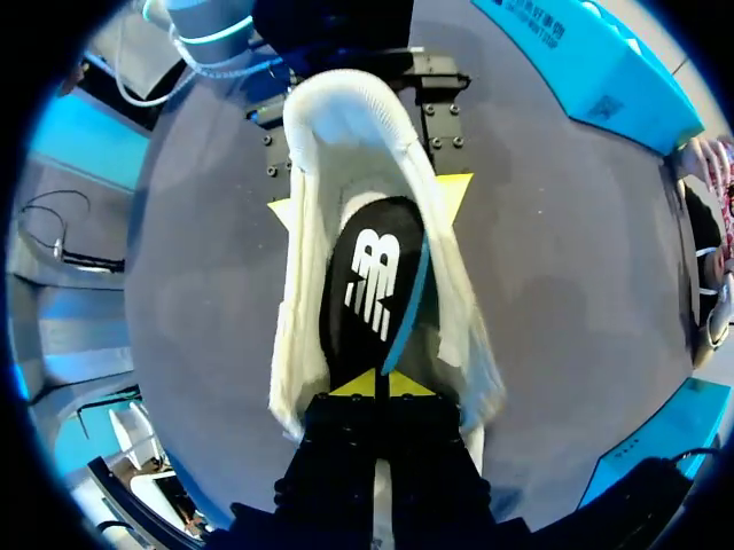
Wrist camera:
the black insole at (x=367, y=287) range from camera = 0.111 m
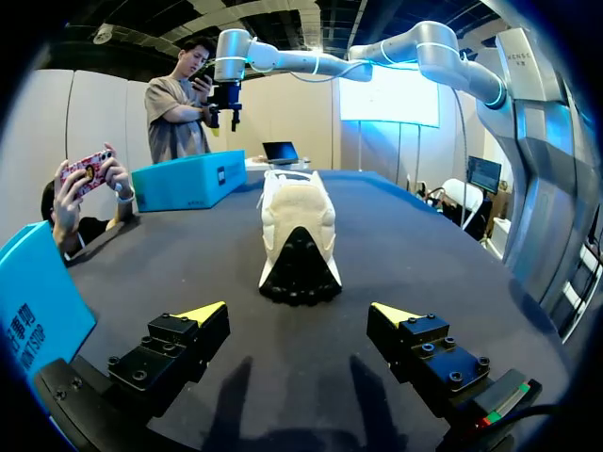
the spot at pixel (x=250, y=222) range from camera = 0.406 m
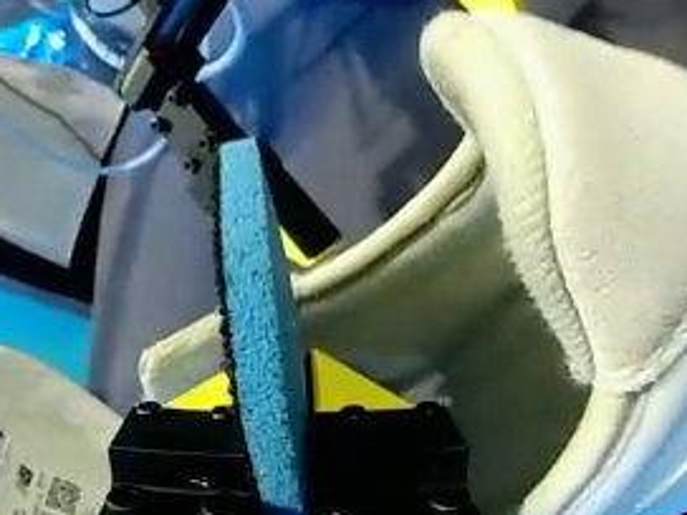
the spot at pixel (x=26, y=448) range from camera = 0.121 m
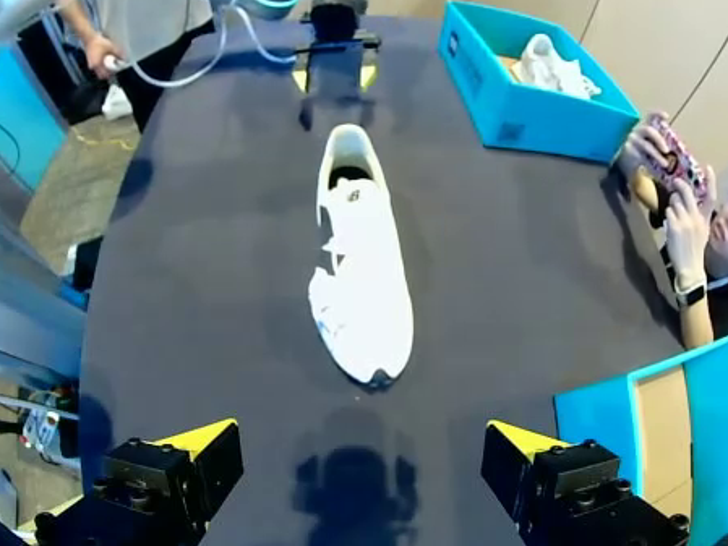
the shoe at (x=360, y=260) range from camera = 0.338 m
